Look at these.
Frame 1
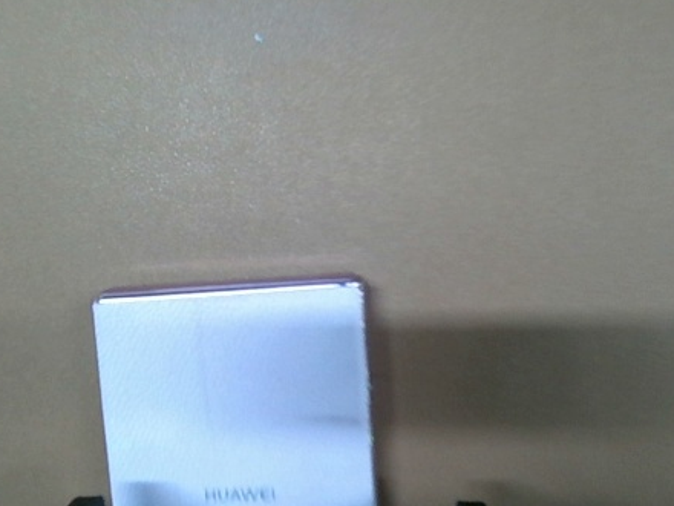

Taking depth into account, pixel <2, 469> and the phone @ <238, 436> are nine centimetres apart.
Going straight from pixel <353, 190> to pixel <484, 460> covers nine centimetres.
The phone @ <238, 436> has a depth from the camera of sixteen centimetres.
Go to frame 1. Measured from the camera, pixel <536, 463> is seventeen centimetres away.
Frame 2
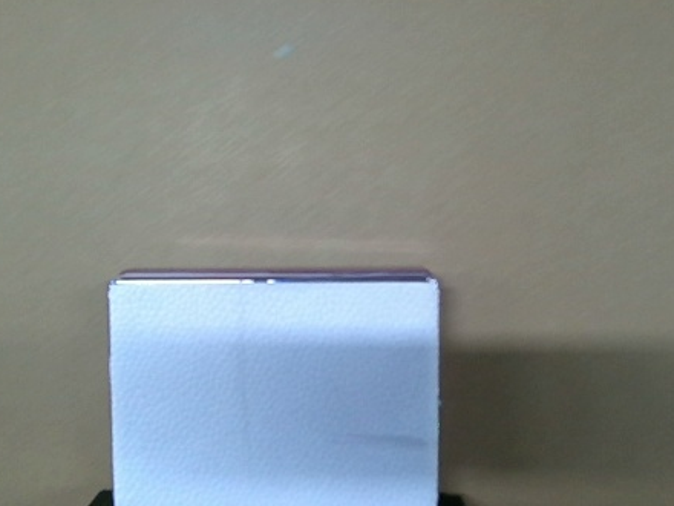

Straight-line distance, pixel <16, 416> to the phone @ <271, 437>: eight centimetres.
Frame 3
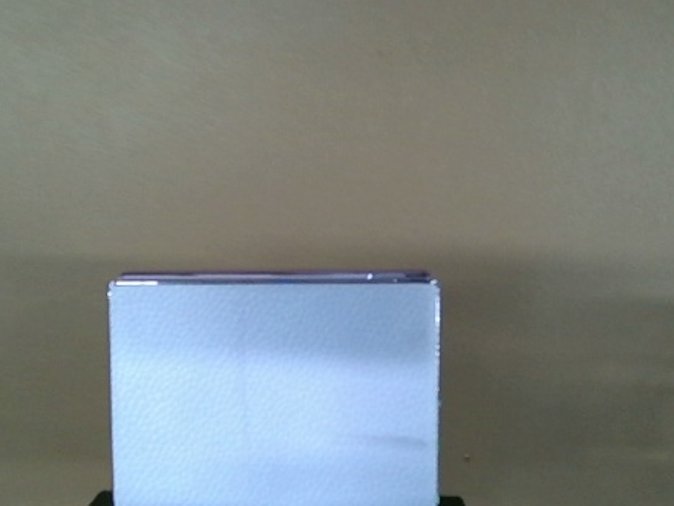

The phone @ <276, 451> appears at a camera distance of thirteen centimetres.
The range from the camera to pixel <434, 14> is twenty-four centimetres.
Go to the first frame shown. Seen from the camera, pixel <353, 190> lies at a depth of seventeen centimetres.
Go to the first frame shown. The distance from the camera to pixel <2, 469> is eighteen centimetres.
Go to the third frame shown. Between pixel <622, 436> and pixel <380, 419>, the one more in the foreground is pixel <380, 419>.
